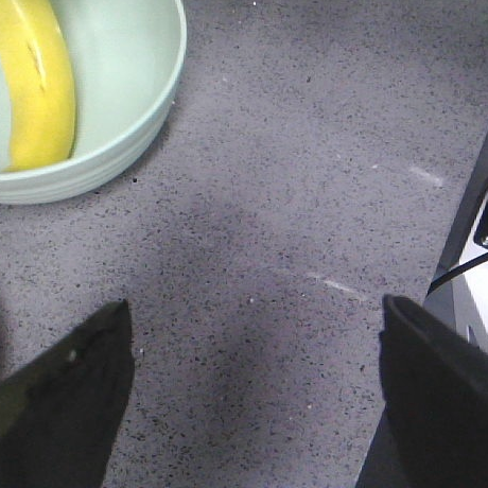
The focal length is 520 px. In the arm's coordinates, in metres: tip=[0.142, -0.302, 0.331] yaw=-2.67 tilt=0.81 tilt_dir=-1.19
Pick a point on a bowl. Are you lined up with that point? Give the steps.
Bowl: at (124, 29)
Spot straight below the gripper: (206, 424)
Error right in the picture ≈ -0.075 m
Error up in the picture ≈ 0.258 m
Picture right, in the arm's axes = (cos(yaw), sin(yaw)) = (cos(-2.67), sin(-2.67)) = (-0.891, -0.454)
Picture up, in the arm's axes = (-sin(yaw), cos(yaw)) = (0.454, -0.891)
Move = error right × picture right + error up × picture up = -0.075 × (-0.891, -0.454) + 0.258 × (0.454, -0.891) = (0.184, -0.196) m
Goal = tip + move = (0.142, -0.302) + (0.184, -0.196) = (0.326, -0.498) m
Length of the move = √(0.184² + (-0.196)²) = 0.269 m
Lined up (within 0.02 m)? 0.269 ≥ 0.02, so no
